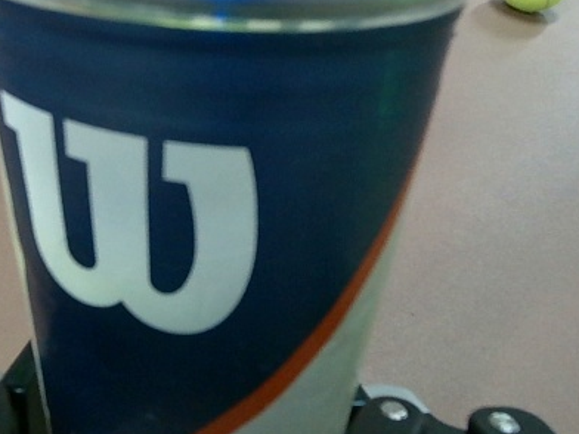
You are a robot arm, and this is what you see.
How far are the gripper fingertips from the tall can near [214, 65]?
0.121 meters
